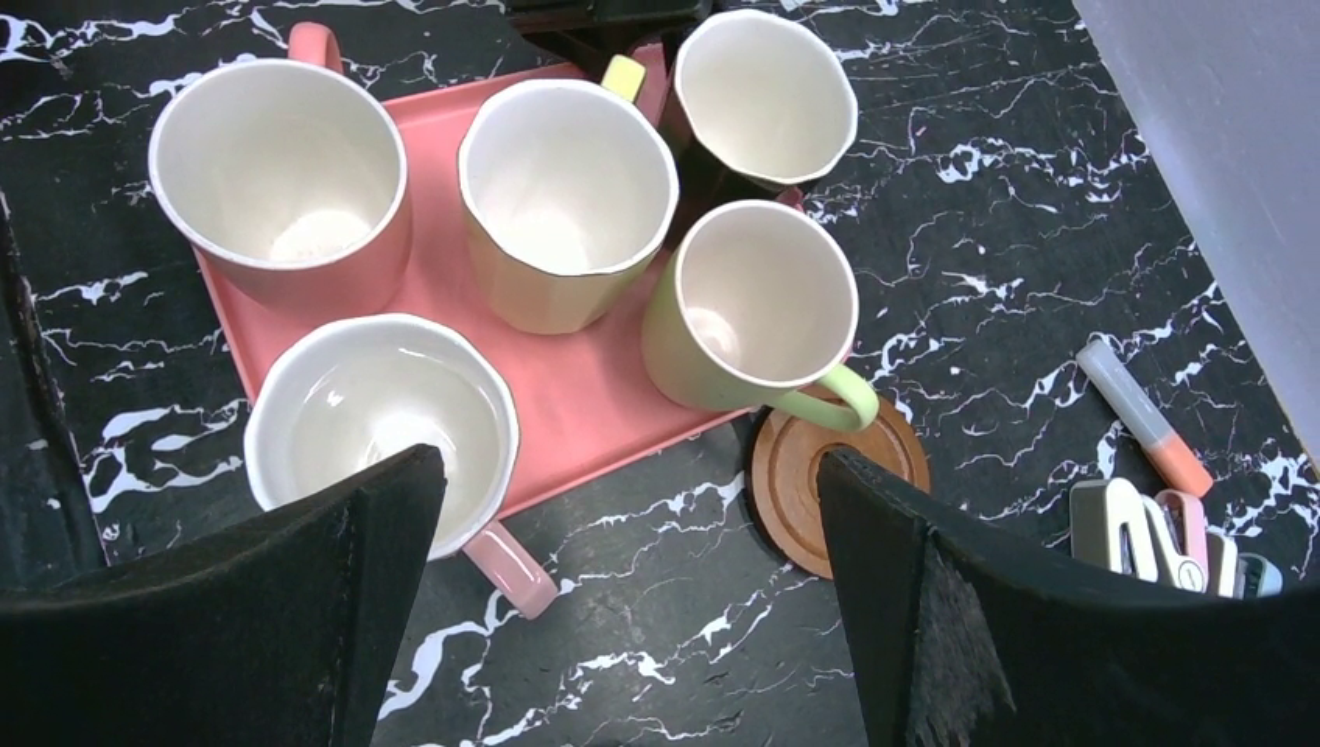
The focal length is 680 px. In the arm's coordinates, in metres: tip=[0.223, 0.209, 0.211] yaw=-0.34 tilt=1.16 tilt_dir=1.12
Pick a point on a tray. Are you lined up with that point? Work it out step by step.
Tray: pixel (598, 419)
Going straight down, the gripper lands at: (540, 521)
Offset right in the image ≈ 0.027 m
Offset up in the image ≈ 0.052 m
Image right, in the arm's axes = (cos(yaw), sin(yaw)) = (cos(-0.34), sin(-0.34)) = (0.943, -0.333)
Image up, in the arm's axes = (-sin(yaw), cos(yaw)) = (0.333, 0.943)
Move = offset right * image right + offset up * image up = 0.027 * (0.943, -0.333) + 0.052 * (0.333, 0.943) = (0.043, 0.040) m
Goal = tip + move = (0.223, 0.209) + (0.043, 0.040) = (0.266, 0.249) m
Length of the move = sqrt(0.043^2 + 0.040^2) = 0.059 m
Lined up (within 0.02 m)? 0.059 >= 0.02, so no
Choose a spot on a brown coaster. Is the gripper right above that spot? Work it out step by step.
Brown coaster: pixel (789, 447)
Going straight down, the gripper lands at: (540, 521)
Offset right in the image ≈ 0.131 m
Offset up in the image ≈ 0.039 m
Image right, in the arm's axes = (cos(yaw), sin(yaw)) = (cos(-0.34), sin(-0.34)) = (0.943, -0.333)
Image up, in the arm's axes = (-sin(yaw), cos(yaw)) = (0.333, 0.943)
Move = offset right * image right + offset up * image up = 0.131 * (0.943, -0.333) + 0.039 * (0.333, 0.943) = (0.137, -0.007) m
Goal = tip + move = (0.223, 0.209) + (0.137, -0.007) = (0.360, 0.202) m
Length of the move = sqrt(0.137^2 + (-0.007)^2) = 0.137 m
Lined up (within 0.02 m)? 0.137 >= 0.02, so no
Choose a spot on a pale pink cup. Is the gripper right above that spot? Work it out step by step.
Pale pink cup: pixel (277, 162)
Going straight down, the gripper lands at: (540, 521)
Offset right in the image ≈ -0.119 m
Offset up in the image ≈ 0.137 m
Image right, in the arm's axes = (cos(yaw), sin(yaw)) = (cos(-0.34), sin(-0.34)) = (0.943, -0.333)
Image up, in the arm's axes = (-sin(yaw), cos(yaw)) = (0.333, 0.943)
Move = offset right * image right + offset up * image up = -0.119 * (0.943, -0.333) + 0.137 * (0.333, 0.943) = (-0.067, 0.169) m
Goal = tip + move = (0.223, 0.209) + (-0.067, 0.169) = (0.156, 0.378) m
Length of the move = sqrt((-0.067)^2 + 0.169^2) = 0.182 m
Lined up (within 0.02 m)? 0.182 >= 0.02, so no
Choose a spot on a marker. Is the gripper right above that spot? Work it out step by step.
Marker: pixel (1166, 450)
Going straight down, the gripper lands at: (540, 521)
Offset right in the image ≈ 0.395 m
Offset up in the image ≈ 0.045 m
Image right, in the arm's axes = (cos(yaw), sin(yaw)) = (cos(-0.34), sin(-0.34)) = (0.943, -0.333)
Image up, in the arm's axes = (-sin(yaw), cos(yaw)) = (0.333, 0.943)
Move = offset right * image right + offset up * image up = 0.395 * (0.943, -0.333) + 0.045 * (0.333, 0.943) = (0.387, -0.089) m
Goal = tip + move = (0.223, 0.209) + (0.387, -0.089) = (0.610, 0.120) m
Length of the move = sqrt(0.387^2 + (-0.089)^2) = 0.397 m
Lined up (within 0.02 m)? 0.397 >= 0.02, so no
